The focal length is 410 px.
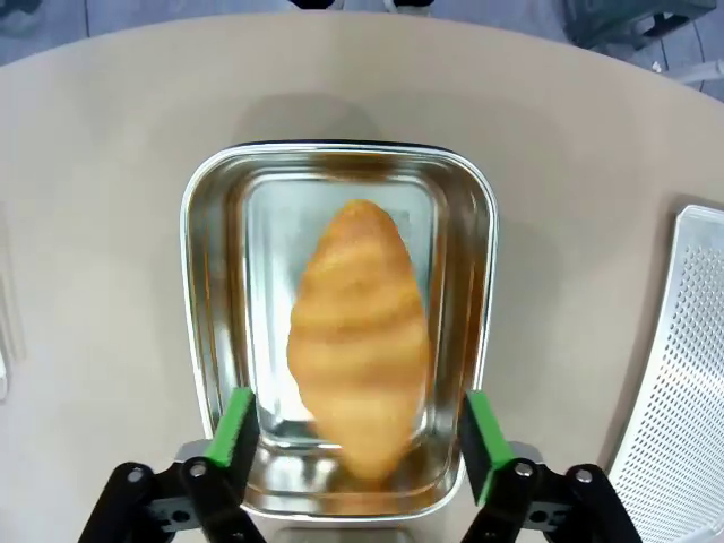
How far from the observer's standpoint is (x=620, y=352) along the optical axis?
237 mm

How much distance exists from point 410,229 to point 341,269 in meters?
0.05

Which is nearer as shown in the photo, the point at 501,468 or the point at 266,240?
the point at 501,468

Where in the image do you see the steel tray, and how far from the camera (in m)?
[216,341], 0.187 m

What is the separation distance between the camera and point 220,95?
18.7cm

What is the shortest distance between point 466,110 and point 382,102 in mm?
44

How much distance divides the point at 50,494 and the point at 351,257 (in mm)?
369

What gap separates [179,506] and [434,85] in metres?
0.20

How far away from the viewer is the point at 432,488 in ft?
0.66

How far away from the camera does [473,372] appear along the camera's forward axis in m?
0.18

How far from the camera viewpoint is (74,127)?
0.609ft

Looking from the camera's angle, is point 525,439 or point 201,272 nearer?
point 201,272

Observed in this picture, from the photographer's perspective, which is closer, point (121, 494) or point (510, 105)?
point (121, 494)

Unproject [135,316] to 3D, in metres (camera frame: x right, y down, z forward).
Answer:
(-0.137, 0.022, 0.218)

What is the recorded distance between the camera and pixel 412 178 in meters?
0.20

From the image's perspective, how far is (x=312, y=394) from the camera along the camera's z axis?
0.603ft

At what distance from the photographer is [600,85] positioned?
7.52 inches

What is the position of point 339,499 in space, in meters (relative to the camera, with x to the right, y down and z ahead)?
(-0.013, 0.121, 0.203)

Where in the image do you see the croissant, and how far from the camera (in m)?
(360, 333), 0.174 m
